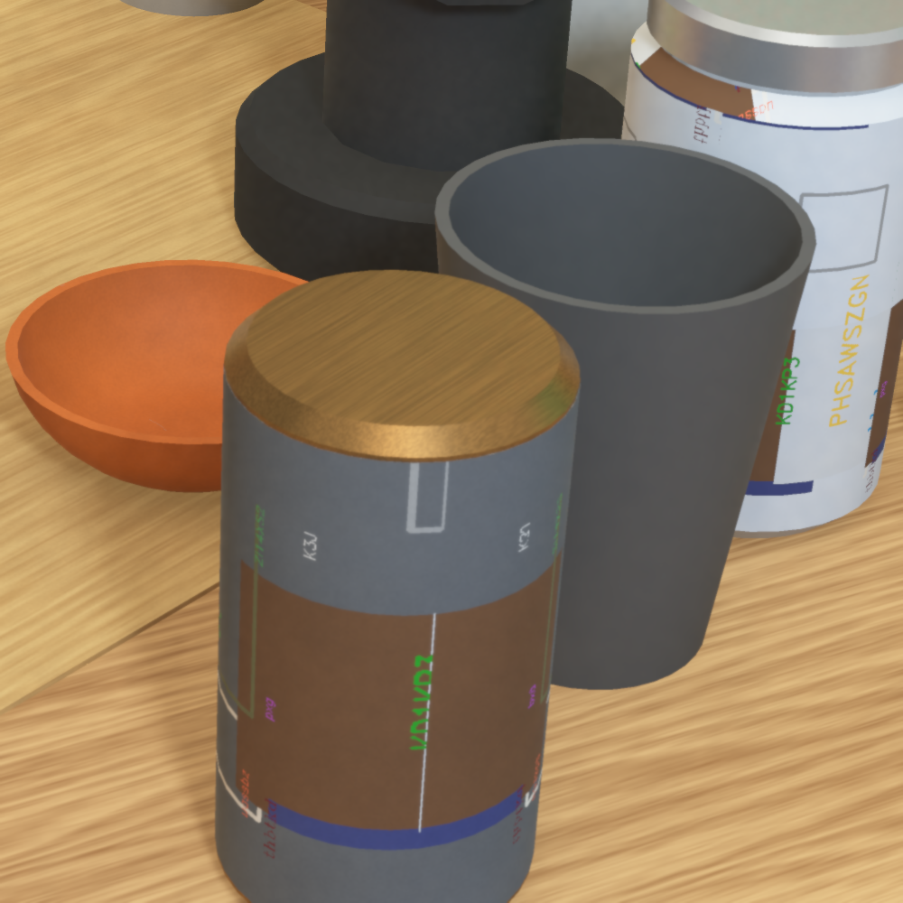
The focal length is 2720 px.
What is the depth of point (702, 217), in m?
0.62
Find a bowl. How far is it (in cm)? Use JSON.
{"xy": [138, 365], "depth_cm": 71.1}
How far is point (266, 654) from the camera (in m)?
0.51
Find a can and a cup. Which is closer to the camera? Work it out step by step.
Can: pixel (388, 589), depth ≈ 49.0 cm
Cup: pixel (641, 367), depth ≈ 56.1 cm
Comparison: 49.0 < 56.1
Answer: can
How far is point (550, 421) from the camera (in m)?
0.49
